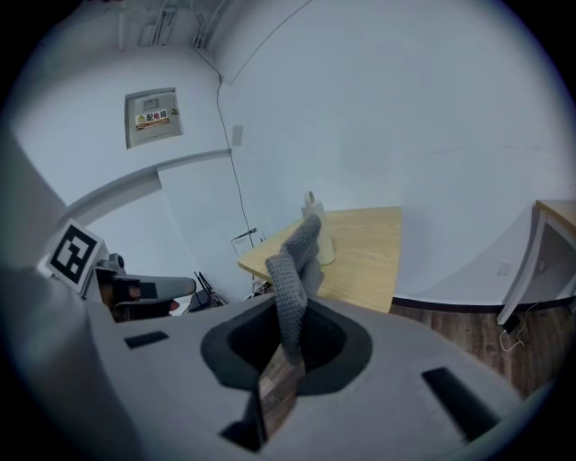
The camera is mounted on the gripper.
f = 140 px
(1) how far away is the grey knitted cloth at <294, 279> from the camera in this shot
A. 86 millimetres
B. 155 millimetres
Solution: A.
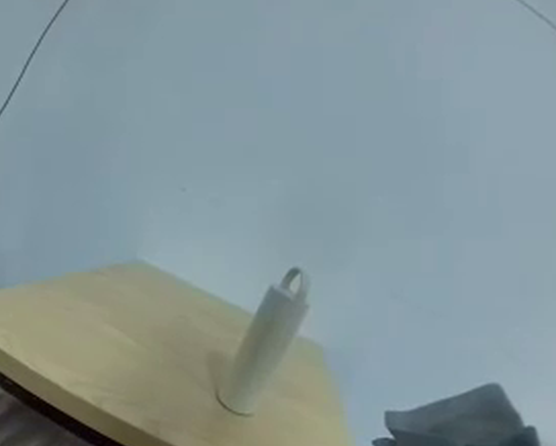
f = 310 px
(2) how far away is the spot at pixel <45, 183> from the camera in this shot
A. 1341 millimetres
B. 885 millimetres
Solution: B.
